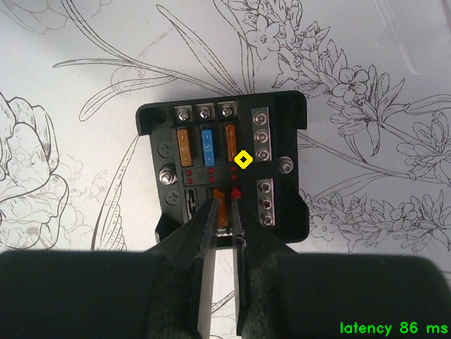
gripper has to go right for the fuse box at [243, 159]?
Yep.
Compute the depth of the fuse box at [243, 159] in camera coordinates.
I'd say 0.154 m.
